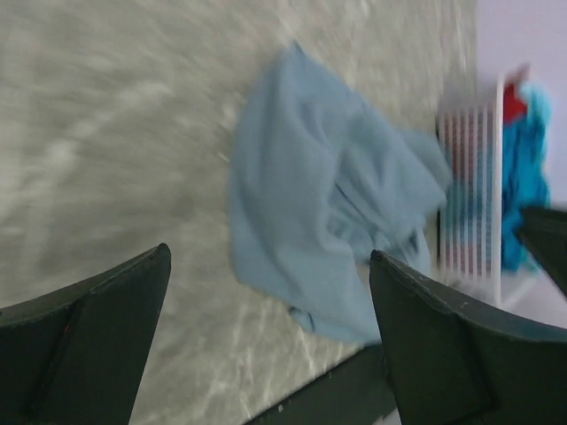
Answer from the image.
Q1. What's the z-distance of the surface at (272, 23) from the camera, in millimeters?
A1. Around 326 mm.

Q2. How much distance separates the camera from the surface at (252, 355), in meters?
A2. Roughly 0.336 m.

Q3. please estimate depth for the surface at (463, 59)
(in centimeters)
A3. Its depth is about 61.5 cm.

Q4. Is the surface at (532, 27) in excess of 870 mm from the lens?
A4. No

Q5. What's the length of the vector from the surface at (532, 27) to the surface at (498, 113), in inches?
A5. Around 11.6 in.

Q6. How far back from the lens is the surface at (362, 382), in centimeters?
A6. 45.8 cm, roughly.

